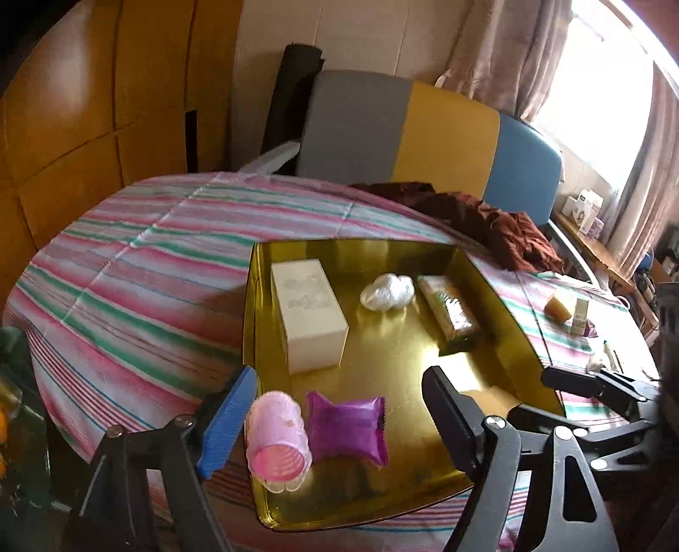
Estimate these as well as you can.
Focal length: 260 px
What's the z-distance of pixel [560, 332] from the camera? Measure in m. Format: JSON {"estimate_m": 0.333}
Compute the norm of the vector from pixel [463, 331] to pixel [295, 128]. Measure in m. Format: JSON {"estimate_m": 1.039}
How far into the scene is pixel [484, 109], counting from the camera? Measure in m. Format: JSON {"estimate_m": 0.706}
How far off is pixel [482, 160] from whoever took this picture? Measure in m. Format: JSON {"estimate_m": 0.801}
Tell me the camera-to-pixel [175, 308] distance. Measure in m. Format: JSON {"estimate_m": 0.261}
